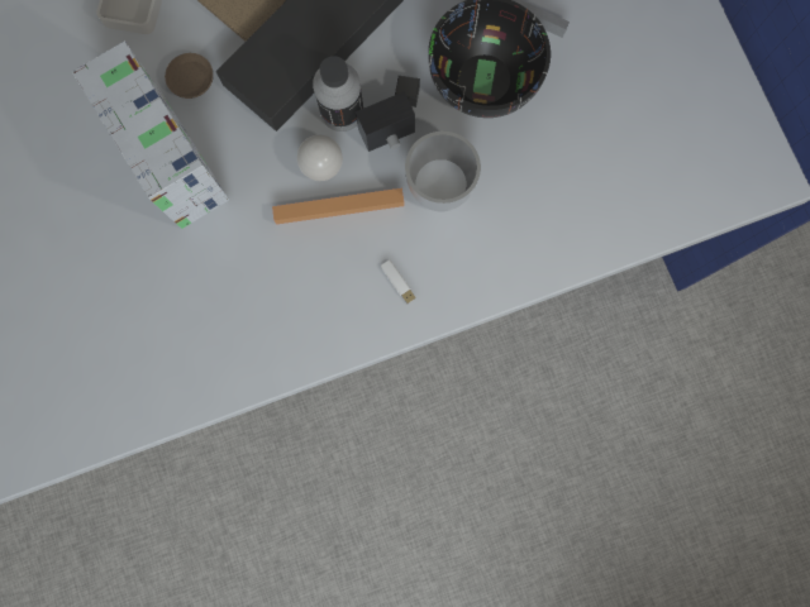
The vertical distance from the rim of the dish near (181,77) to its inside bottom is 9 millimetres.
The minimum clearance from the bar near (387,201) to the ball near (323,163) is 21 millimetres.
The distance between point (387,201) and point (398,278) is 90 millimetres.
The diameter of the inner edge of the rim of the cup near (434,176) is 74 millimetres.
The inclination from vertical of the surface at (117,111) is 90°.
